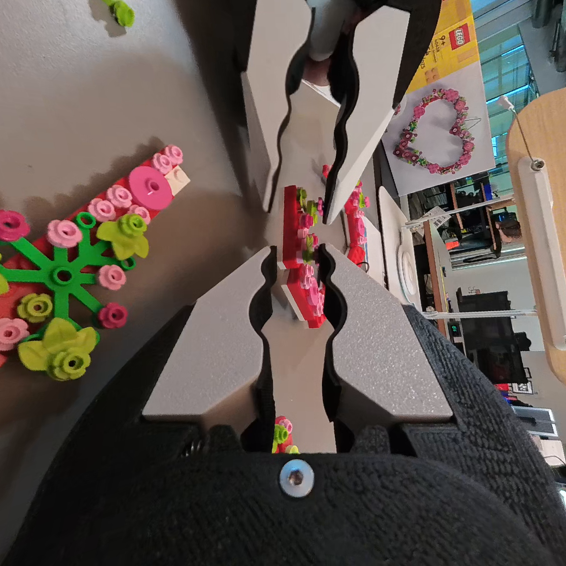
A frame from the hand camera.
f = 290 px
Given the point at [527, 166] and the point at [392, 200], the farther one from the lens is the point at [392, 200].
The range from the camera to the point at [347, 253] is 26.4 centimeters.
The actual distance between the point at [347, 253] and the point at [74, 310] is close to 21.3 centimeters.
